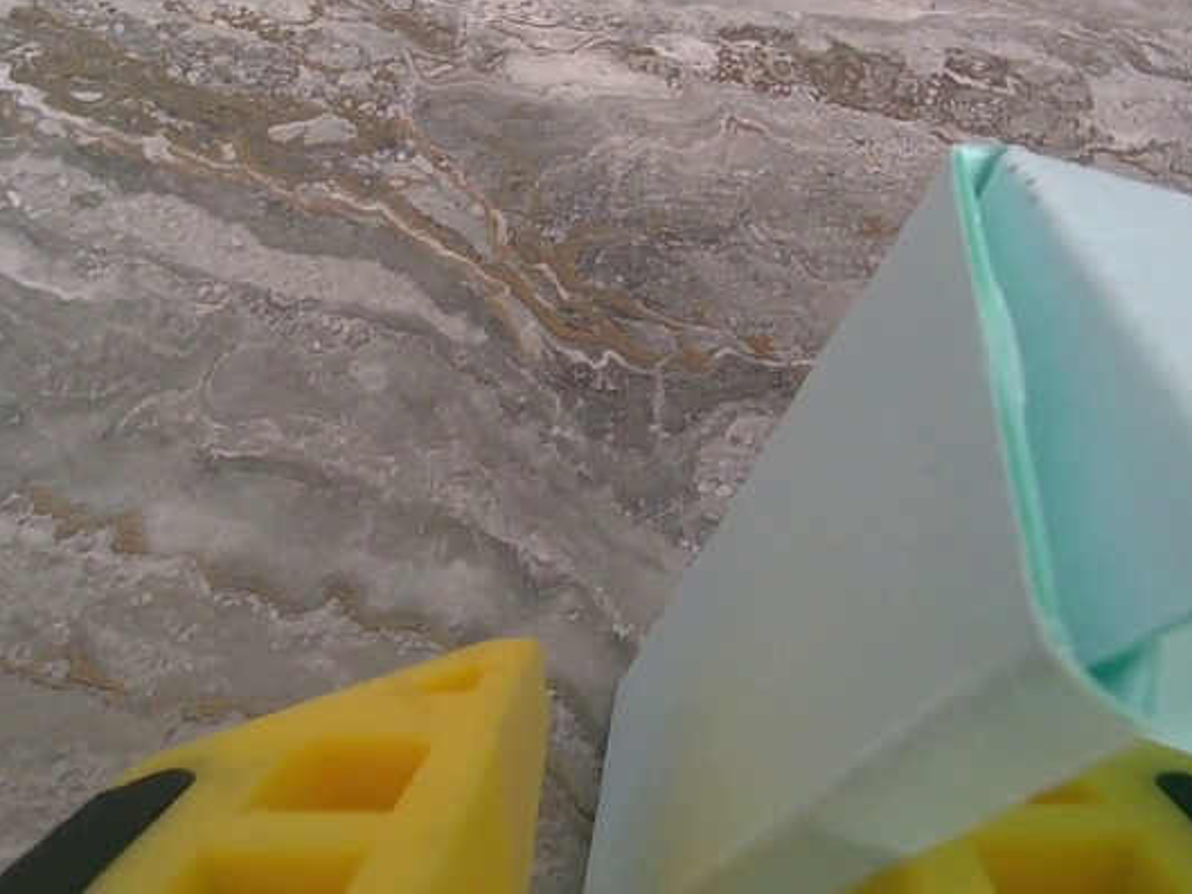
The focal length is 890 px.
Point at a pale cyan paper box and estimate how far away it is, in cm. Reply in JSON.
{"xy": [1044, 528], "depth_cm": 4.9}
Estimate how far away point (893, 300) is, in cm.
7.4
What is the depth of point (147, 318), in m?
0.147
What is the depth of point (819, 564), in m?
0.072
